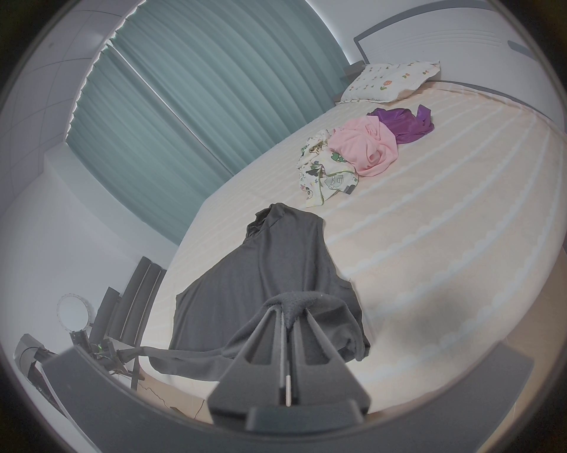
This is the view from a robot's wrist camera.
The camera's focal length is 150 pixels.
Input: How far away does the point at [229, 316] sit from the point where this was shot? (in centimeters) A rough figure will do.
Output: The camera is 31 centimeters from the point at [229, 316].
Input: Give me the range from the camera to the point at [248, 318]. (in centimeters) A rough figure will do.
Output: 28 centimeters.
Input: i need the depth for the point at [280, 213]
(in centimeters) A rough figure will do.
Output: Estimated at 44 centimeters.
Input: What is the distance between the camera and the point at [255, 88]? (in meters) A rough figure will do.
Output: Around 1.12 meters.
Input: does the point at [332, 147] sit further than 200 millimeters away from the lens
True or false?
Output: true
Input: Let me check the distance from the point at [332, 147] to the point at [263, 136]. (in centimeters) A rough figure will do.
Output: Around 134 centimeters.
